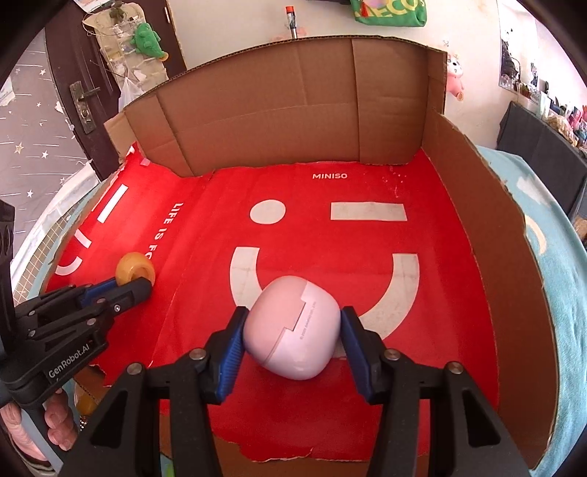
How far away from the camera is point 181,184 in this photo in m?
0.262

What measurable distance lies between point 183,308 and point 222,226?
81 millimetres

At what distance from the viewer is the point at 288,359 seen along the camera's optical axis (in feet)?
0.292

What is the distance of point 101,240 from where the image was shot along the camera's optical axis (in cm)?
18.4

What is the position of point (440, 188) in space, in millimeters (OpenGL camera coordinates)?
(121, 55, -152)

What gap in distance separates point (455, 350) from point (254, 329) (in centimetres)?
11.2

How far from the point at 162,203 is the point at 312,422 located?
27.1 cm

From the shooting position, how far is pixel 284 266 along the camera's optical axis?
0.521 feet

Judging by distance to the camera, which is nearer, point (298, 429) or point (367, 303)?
point (298, 429)

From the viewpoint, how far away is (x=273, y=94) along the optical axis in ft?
0.570

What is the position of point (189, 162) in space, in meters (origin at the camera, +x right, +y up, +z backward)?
(-0.134, 0.119, -0.250)

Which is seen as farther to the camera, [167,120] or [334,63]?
[167,120]

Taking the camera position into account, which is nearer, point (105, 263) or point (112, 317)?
point (112, 317)

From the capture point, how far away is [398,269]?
143 millimetres

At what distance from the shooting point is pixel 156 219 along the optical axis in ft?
0.733

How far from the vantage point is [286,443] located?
0.086 metres

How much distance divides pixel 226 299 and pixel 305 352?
0.077 metres

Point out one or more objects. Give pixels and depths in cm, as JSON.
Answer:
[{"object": "pink rounded case", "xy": [292, 343], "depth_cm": 9.0}]
